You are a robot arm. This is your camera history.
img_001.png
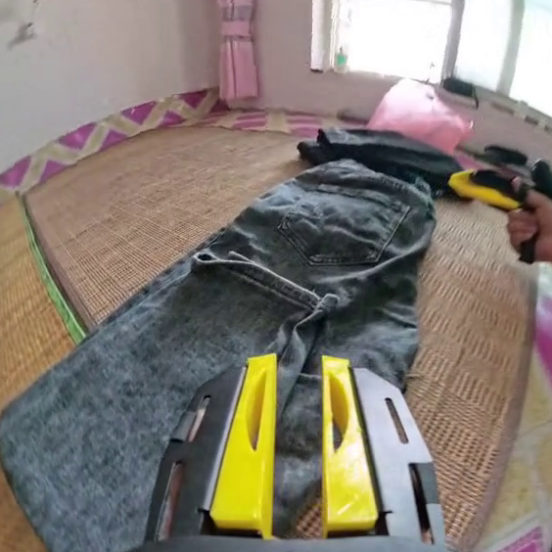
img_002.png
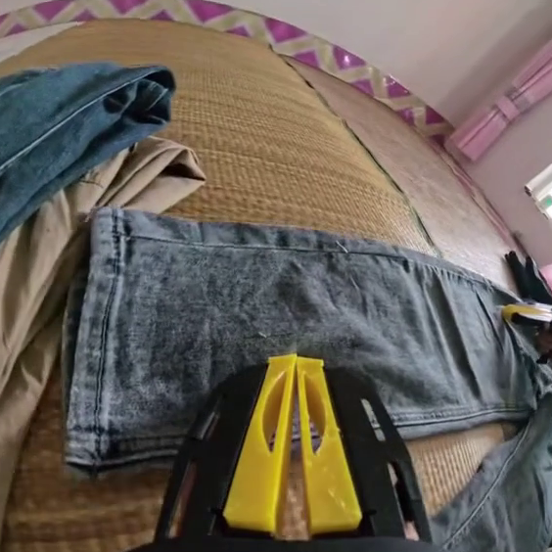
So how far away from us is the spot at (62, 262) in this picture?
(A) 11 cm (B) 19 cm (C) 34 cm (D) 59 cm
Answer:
B
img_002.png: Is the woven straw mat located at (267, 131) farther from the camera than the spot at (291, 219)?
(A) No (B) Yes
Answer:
B
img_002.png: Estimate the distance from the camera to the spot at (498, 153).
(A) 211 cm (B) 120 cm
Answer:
A
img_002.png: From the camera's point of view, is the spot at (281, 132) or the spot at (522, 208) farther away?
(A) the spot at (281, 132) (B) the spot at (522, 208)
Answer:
B
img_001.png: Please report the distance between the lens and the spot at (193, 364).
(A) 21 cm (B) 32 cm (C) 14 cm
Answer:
B
